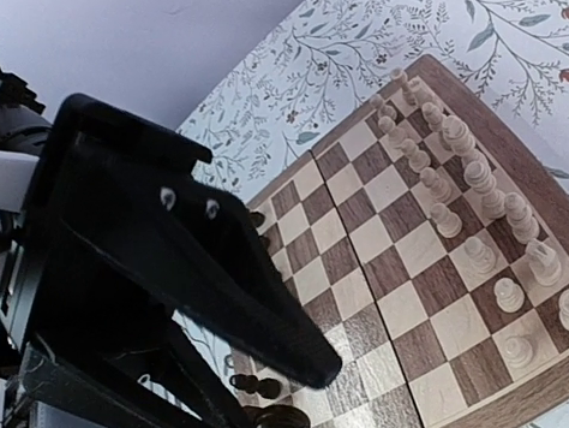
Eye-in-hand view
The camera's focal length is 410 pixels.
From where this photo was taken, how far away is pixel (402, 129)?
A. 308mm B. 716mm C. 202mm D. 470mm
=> A
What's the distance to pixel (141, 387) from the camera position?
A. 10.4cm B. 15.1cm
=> A
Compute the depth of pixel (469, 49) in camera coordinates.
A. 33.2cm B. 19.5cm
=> A
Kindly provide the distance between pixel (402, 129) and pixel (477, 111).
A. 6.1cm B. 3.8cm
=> A
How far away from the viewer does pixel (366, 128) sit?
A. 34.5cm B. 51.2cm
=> A
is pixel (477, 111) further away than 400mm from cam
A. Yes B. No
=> B
